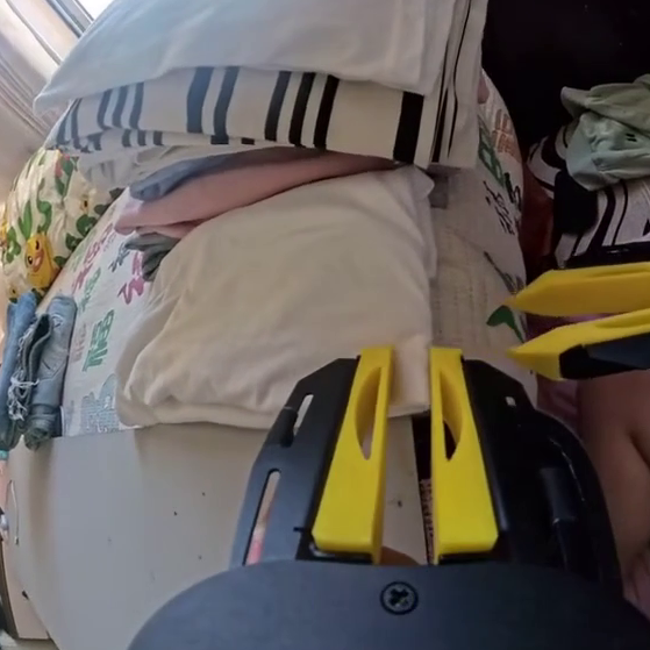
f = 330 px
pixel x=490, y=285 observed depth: 30 centimetres
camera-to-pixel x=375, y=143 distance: 26 centimetres
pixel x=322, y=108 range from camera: 25 centimetres
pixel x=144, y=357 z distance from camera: 35 centimetres
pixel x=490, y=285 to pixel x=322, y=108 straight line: 23 centimetres
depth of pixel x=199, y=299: 34 centimetres
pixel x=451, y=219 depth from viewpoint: 32 centimetres
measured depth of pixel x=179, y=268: 39 centimetres
